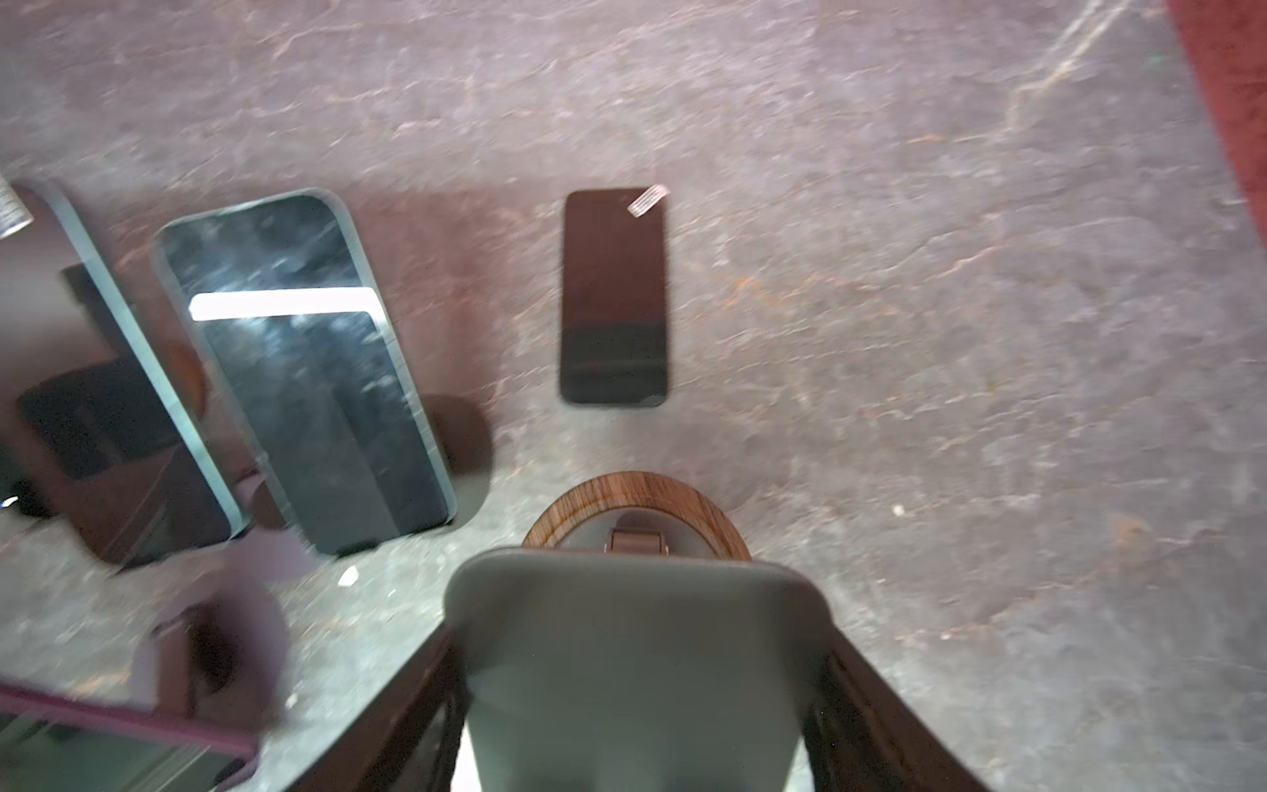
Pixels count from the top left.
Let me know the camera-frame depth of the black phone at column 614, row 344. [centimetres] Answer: 28.8
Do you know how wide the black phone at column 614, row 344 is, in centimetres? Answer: 6.9
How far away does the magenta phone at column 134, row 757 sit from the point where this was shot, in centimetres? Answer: 18.6
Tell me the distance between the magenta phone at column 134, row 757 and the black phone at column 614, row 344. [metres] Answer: 0.281
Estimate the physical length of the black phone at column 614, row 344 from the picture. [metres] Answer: 0.145
